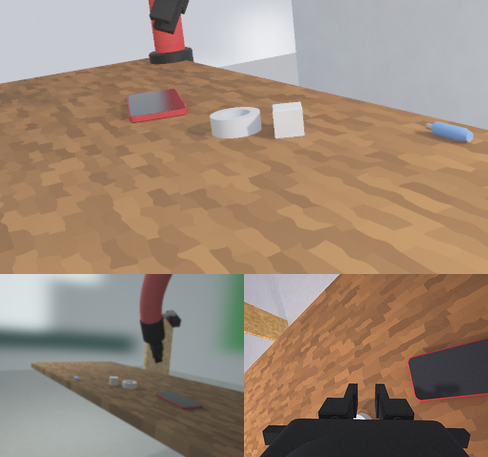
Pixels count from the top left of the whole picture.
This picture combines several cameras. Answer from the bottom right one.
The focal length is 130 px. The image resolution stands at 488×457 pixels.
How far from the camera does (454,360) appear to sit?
182 millimetres

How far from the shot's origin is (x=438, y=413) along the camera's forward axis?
0.19 m

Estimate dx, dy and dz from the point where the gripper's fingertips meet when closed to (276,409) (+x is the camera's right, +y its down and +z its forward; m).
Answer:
(-0.285, 0.110, 0.281)

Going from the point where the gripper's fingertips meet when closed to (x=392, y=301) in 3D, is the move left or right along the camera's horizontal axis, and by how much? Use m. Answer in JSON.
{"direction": "right", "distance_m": 0.051}

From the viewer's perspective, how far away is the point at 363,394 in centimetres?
25.7

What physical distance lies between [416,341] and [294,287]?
231.6 centimetres

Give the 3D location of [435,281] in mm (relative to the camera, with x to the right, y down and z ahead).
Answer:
(119, -143, 219)

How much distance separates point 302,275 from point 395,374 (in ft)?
7.52

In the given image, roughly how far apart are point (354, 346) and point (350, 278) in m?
0.18

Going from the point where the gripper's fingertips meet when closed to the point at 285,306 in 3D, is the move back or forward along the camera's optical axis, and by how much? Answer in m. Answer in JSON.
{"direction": "forward", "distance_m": 1.838}

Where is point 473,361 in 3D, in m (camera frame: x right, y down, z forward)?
(0.142, -0.005, 0.171)

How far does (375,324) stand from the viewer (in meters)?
0.27

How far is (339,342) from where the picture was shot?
0.31 meters

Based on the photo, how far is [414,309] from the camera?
0.23m

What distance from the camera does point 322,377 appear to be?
325 millimetres

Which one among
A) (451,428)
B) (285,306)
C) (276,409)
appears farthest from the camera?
(285,306)

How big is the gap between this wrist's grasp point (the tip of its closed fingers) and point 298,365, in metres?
0.33

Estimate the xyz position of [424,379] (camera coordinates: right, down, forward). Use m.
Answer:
(0.090, 0.021, 0.198)

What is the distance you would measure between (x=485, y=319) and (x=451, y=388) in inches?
4.14

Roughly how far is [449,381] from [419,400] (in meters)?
0.05

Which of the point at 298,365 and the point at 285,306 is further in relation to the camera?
the point at 285,306

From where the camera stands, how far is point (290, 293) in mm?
1949

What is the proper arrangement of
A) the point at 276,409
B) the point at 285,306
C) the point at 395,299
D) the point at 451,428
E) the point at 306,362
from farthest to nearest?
1. the point at 285,306
2. the point at 276,409
3. the point at 306,362
4. the point at 395,299
5. the point at 451,428

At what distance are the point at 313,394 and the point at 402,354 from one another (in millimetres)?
242

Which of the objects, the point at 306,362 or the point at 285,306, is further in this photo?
the point at 285,306

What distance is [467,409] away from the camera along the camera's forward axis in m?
0.17
